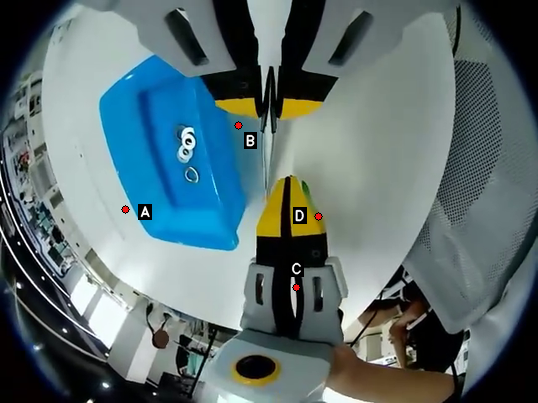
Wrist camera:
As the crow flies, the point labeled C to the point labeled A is 32 cm.
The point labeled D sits 12 cm from the camera.
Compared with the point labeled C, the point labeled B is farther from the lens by 3 cm.
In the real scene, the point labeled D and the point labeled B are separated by 10 cm, point to point.
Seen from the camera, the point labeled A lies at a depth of 25 cm.
